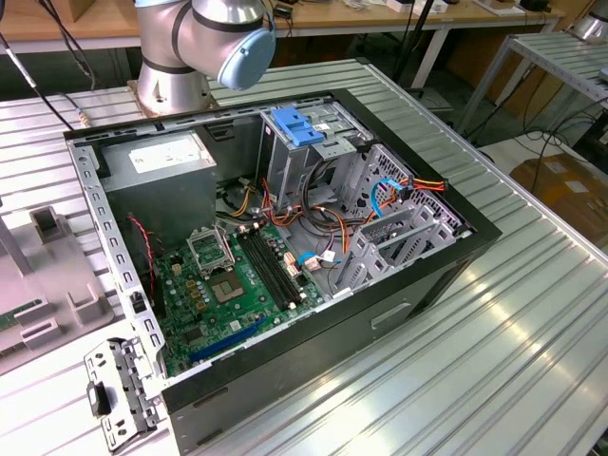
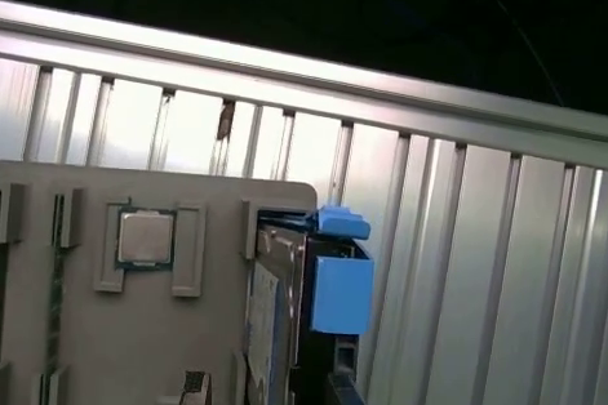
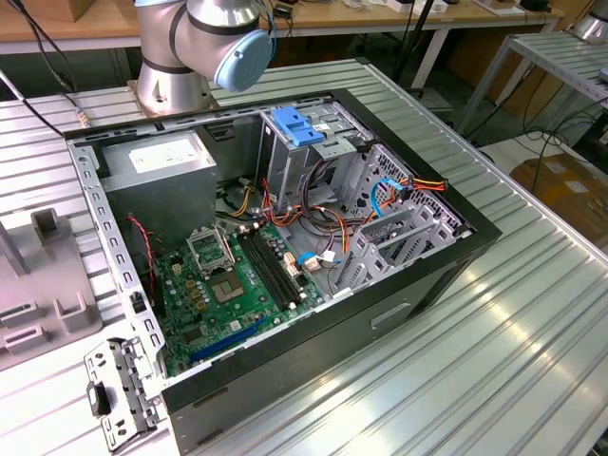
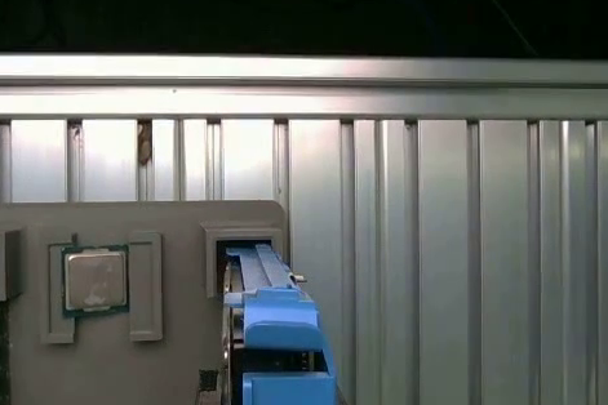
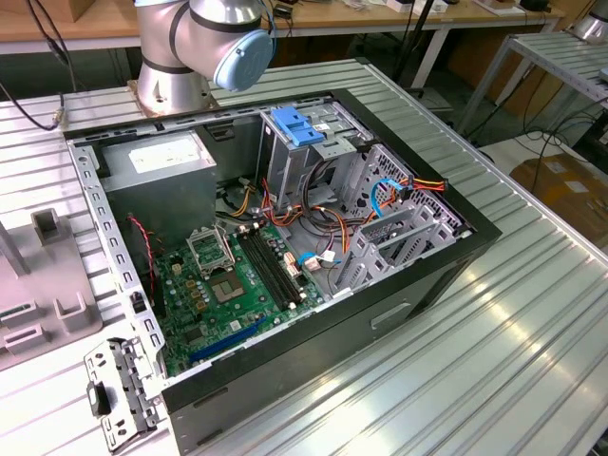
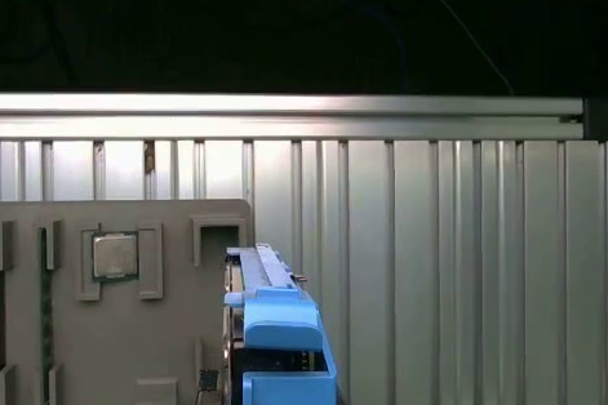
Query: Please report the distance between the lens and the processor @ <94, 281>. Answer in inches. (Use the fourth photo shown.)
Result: 10.9 in
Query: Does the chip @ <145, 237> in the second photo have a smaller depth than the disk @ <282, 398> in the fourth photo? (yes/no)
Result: No
